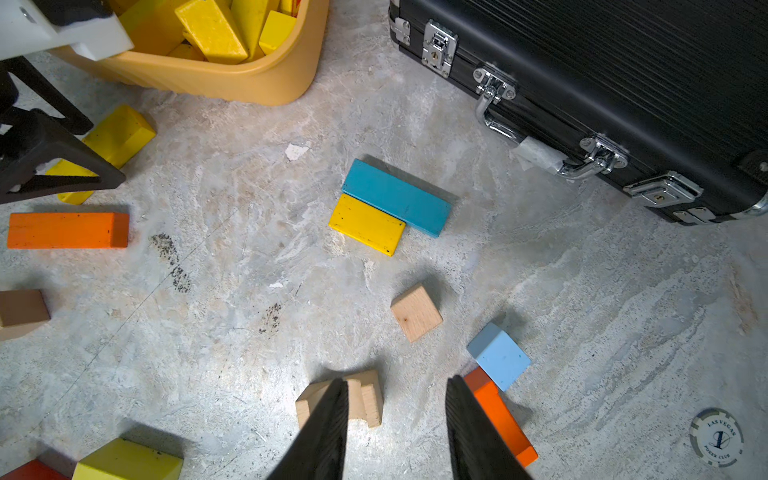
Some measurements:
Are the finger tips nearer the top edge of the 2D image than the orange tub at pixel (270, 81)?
no
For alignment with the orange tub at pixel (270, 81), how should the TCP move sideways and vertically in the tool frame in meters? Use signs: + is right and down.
-0.092, -0.096
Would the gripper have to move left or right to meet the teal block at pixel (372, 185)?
left
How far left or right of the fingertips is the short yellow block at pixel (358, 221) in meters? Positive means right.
-0.027
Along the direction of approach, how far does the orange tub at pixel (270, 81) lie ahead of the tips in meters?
0.171
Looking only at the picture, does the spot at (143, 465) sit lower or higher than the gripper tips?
lower
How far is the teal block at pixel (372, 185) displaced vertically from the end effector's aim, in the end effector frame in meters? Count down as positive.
-0.023
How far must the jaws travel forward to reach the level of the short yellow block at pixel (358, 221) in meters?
0.144
